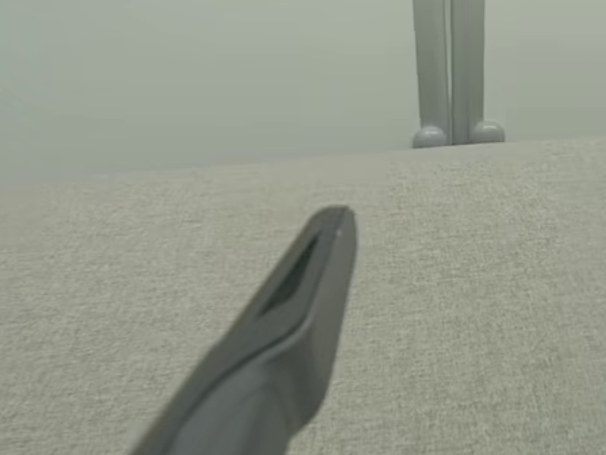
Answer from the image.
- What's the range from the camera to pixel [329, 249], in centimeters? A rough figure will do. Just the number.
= 10
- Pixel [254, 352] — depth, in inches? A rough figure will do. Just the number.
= 3
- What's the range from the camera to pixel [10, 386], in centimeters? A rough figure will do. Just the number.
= 29
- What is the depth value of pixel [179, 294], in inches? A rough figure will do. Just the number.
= 12
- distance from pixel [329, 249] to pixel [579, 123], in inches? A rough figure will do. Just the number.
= 28
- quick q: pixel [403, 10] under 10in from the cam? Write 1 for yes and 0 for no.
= 0
